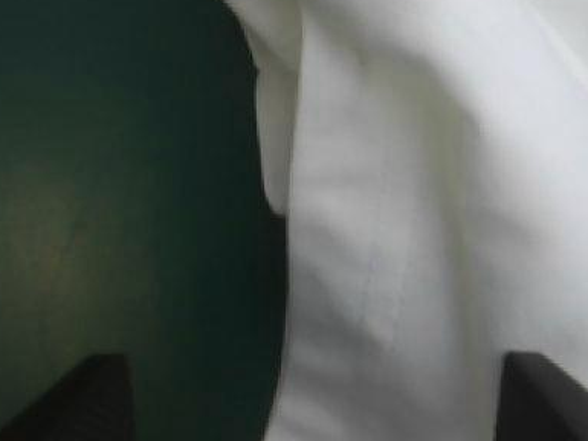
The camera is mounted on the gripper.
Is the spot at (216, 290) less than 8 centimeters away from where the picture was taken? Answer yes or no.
no
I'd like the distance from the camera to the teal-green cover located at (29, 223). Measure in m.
0.169 meters
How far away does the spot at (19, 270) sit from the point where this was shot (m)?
0.171 meters
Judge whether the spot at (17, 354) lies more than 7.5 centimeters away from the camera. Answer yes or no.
yes
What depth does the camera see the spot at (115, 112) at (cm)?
16.5 centimeters
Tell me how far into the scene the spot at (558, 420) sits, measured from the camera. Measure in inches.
3.7 inches
